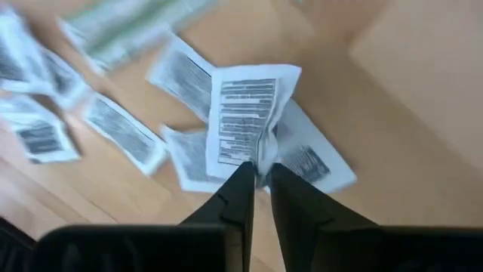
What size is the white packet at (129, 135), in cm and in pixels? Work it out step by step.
Real size ≈ 6.0 cm
Edge pixels: (90, 100), (161, 164)
Size in the image = √((161 - 90)² + (164 - 100)²) = 96 px
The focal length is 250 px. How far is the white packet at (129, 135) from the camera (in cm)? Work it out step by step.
Depth = focal length · real size / size in the image = 250 · 6.0 / 96 = 15.6 cm
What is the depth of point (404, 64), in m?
0.102
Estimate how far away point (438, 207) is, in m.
0.121
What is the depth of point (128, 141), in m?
0.162
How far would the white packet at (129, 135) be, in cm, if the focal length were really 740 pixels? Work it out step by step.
Depth = focal length · real size / size in the image = 740 · 6.0 / 96 = 46.2 cm
